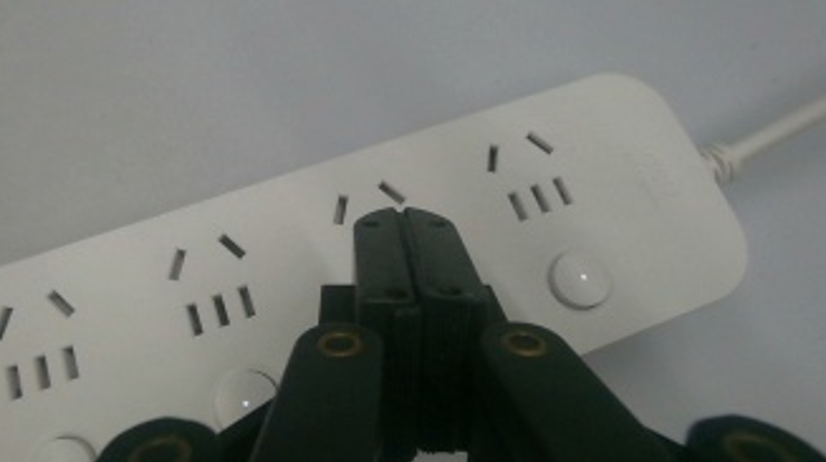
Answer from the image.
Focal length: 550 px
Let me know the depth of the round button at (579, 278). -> Its depth is about 132 millimeters.
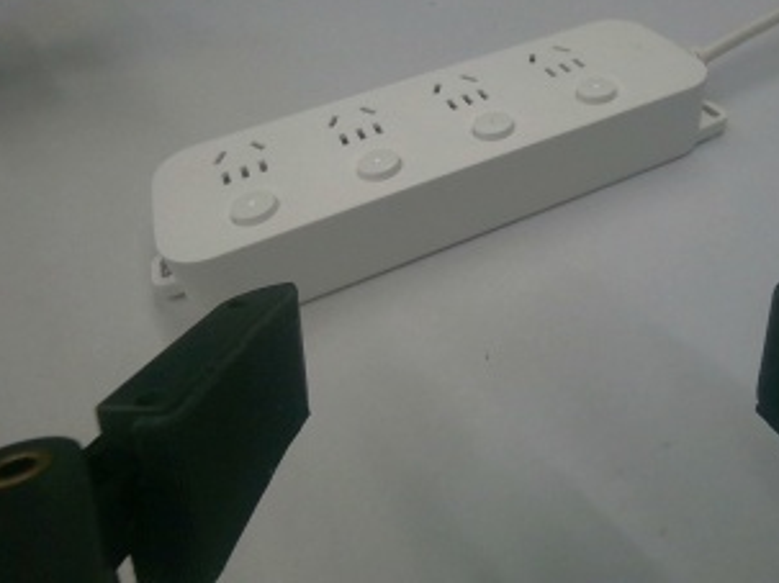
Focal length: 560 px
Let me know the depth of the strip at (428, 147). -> Its depth is about 192 millimeters.
